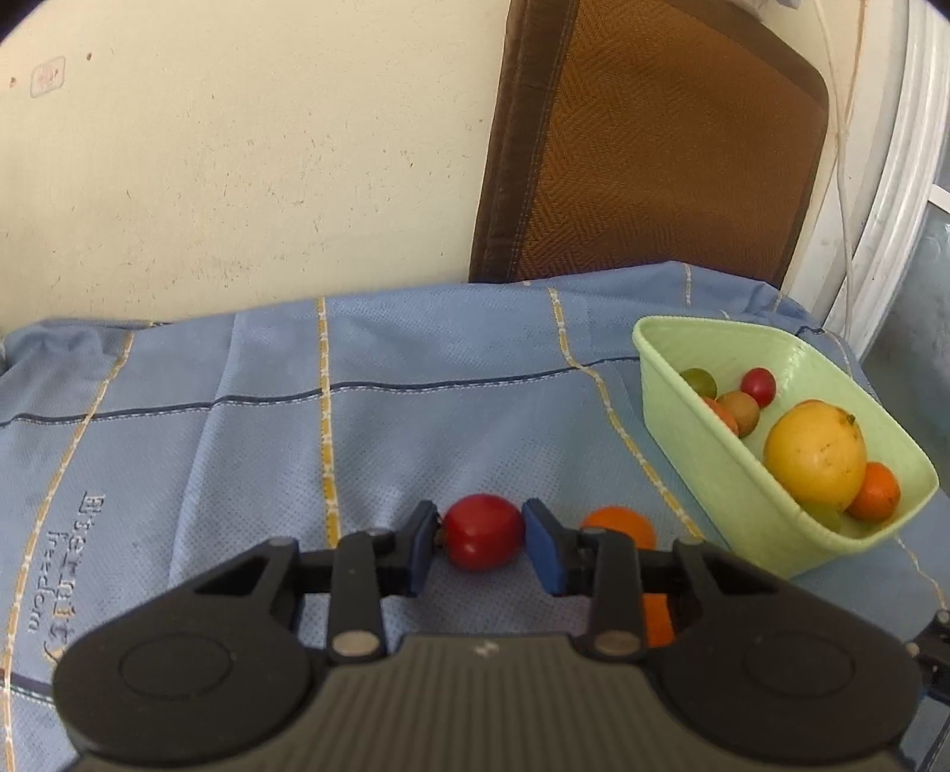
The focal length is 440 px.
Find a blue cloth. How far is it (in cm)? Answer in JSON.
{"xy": [153, 451], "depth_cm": 17.1}
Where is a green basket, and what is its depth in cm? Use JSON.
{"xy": [757, 515], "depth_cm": 14.7}
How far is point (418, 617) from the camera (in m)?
0.132
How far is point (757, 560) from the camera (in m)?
0.157
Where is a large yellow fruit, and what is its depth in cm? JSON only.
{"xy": [816, 451], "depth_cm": 16.7}
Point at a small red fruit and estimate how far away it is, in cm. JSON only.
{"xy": [483, 529], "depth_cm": 13.7}
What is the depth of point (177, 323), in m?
0.259
